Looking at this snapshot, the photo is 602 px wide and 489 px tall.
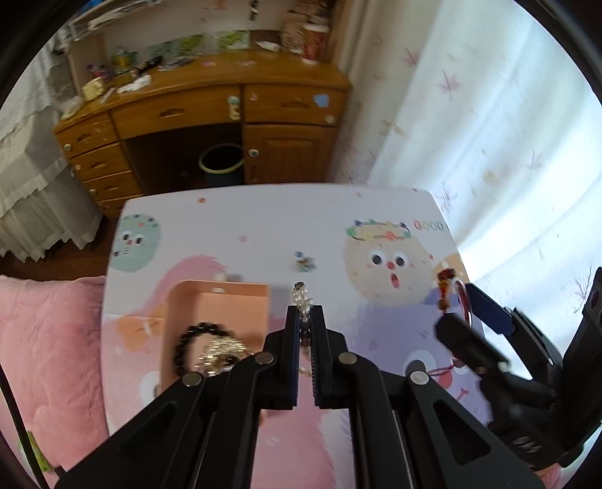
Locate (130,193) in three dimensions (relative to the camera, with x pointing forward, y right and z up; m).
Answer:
(0.851, -0.799, 0.289)

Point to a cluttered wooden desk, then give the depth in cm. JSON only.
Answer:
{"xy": [211, 109], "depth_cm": 60.7}

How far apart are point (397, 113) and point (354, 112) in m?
0.27

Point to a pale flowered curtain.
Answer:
(489, 132)

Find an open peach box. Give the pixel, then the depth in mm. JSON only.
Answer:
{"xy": [222, 301], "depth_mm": 303}

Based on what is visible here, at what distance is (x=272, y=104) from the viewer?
0.63m

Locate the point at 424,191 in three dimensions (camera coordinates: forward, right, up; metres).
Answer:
(0.475, 0.295, 0.149)

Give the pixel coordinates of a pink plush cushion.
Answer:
(49, 339)

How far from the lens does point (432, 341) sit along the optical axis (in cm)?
31.2

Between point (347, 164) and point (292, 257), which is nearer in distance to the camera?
point (292, 257)

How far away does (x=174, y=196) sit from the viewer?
0.38 metres

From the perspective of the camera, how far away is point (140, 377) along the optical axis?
23.4 cm

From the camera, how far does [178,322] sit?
0.27 meters

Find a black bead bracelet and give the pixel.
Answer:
(196, 339)

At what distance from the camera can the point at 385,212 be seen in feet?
1.38

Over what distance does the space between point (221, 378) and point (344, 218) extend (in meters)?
0.36

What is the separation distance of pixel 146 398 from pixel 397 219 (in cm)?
52.1

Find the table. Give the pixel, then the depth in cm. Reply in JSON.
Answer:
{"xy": [263, 226], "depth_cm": 37.1}

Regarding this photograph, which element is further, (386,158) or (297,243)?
(386,158)

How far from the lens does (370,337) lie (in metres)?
0.31

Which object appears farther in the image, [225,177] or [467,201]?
[225,177]

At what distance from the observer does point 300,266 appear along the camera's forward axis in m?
0.34

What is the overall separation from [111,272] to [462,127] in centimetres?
71.3
